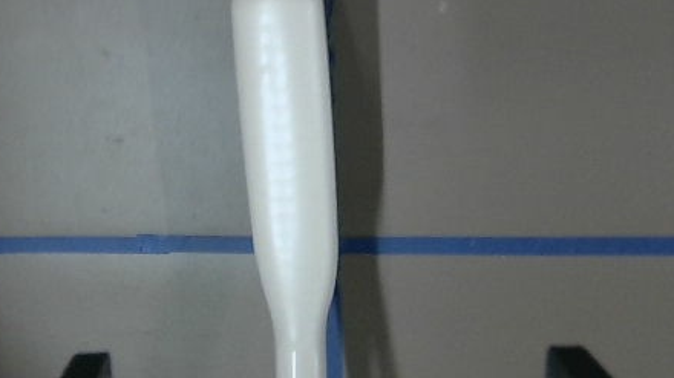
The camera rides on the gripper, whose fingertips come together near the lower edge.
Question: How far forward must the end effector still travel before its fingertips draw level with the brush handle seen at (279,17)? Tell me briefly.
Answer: Estimated 5.1 in.

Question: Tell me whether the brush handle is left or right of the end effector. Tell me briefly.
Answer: Left!

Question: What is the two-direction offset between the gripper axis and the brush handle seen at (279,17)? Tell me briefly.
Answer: Move 0.4 in to the left and 3.2 in up.

